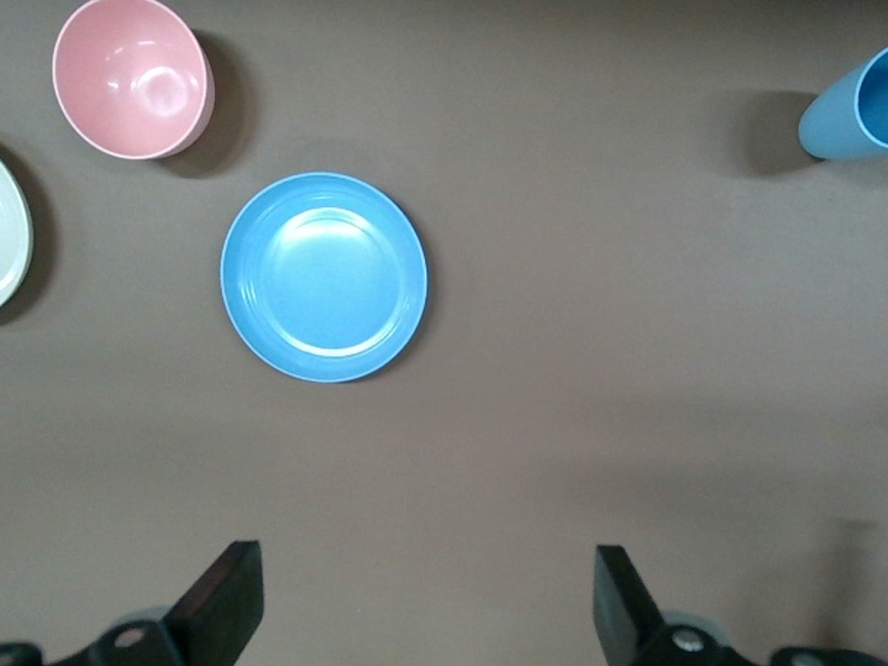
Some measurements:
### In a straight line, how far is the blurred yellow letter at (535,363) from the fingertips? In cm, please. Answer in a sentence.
I can't see the blurred yellow letter here.

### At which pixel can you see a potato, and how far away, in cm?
I can't tell, because I don't see any potato.

### Give a pixel on a light blue plate, and its distance along the optical axis in cm.
(322,276), 54.9 centimeters

